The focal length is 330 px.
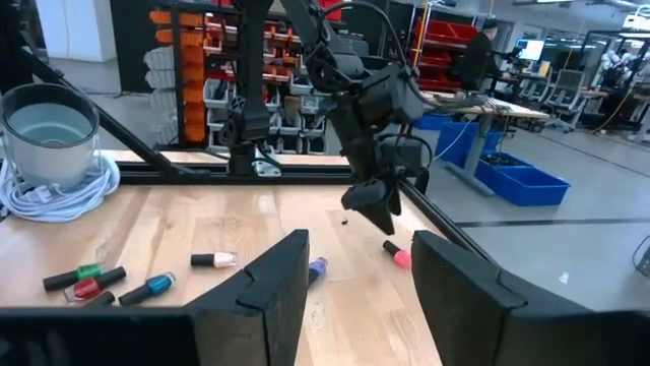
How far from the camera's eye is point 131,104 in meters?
3.39

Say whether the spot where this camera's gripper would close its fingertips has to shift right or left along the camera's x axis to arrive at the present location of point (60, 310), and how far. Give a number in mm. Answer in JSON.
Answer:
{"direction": "left", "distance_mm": 40}

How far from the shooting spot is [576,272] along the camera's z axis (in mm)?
2016

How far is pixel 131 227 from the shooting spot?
51.3 cm

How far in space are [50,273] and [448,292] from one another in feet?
1.66

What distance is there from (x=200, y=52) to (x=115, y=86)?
2.37m

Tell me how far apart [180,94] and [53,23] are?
3.26 m

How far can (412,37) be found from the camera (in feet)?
14.59

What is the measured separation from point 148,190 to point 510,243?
2.28 metres

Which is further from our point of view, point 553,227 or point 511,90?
point 511,90

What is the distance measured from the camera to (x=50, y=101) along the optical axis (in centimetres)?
48.0

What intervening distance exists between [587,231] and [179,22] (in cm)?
332.2

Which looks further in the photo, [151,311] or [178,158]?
[178,158]

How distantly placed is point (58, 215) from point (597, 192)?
4260 millimetres

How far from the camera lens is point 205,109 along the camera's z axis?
2.36 meters

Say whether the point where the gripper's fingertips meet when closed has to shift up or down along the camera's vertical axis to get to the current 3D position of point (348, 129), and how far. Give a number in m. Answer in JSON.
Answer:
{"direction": "up", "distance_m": 0.096}

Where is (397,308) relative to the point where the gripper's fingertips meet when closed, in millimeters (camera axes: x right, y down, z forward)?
(82, 144, 322)

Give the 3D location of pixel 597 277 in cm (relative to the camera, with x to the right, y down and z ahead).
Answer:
(166.3, 56.6, 200.1)

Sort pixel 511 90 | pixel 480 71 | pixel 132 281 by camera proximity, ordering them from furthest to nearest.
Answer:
pixel 511 90, pixel 480 71, pixel 132 281

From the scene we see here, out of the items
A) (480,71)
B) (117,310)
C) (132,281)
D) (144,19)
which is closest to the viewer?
(117,310)

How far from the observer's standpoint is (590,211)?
2.87m

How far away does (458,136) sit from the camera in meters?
3.25

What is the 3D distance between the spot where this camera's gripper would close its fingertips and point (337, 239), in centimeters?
45.4

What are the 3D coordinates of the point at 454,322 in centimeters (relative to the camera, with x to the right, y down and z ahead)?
(3.0, 3.3, 7.7)

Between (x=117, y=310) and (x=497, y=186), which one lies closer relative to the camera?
(x=117, y=310)

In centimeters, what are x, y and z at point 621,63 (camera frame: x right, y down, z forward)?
(453.1, -186.7, 502.9)

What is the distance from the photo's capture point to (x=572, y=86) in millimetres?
5112
